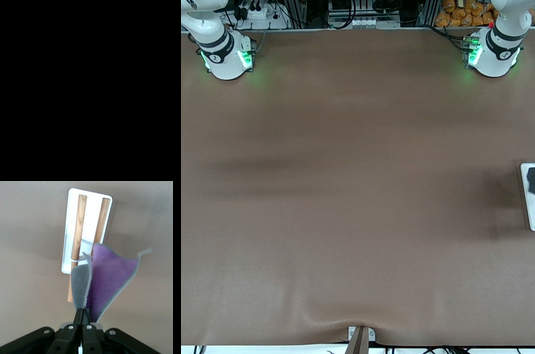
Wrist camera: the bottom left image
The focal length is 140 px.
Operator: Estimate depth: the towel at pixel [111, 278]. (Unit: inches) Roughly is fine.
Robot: 7 in from the camera.
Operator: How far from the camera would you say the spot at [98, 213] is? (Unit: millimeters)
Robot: The depth is 354 mm.
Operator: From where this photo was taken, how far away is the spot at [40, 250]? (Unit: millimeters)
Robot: Approximately 420 mm.
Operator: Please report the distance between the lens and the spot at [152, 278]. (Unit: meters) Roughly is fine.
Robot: Maybe 0.47 m.
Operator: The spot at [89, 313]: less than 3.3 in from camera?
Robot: Nope
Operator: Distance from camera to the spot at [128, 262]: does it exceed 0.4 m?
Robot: Nope
